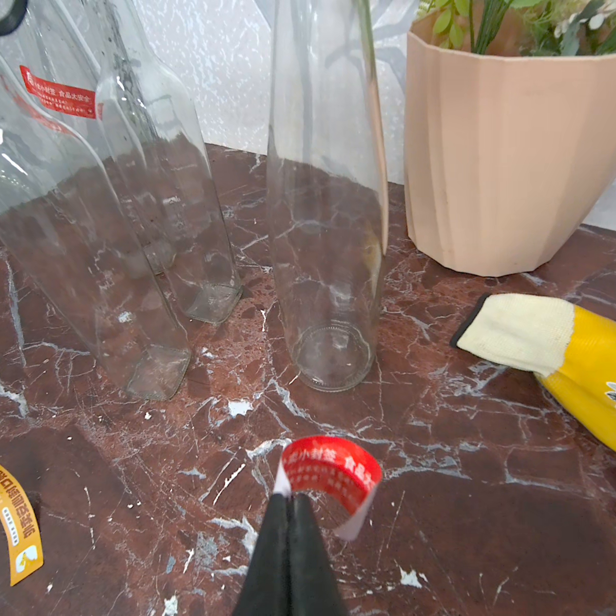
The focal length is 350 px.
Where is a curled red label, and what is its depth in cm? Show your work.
Position in the image: (329, 470)
Opposite edges: (280, 460), (371, 501)
Size in the image = √((371 - 280)² + (501 - 460)²) = 100 px
Real size ≈ 3.1 cm
Depth = focal length · real size / size in the image = 350 · 3.1 / 100 = 10.8 cm
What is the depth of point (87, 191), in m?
0.20
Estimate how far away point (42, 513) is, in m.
0.25
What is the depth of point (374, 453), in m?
0.25
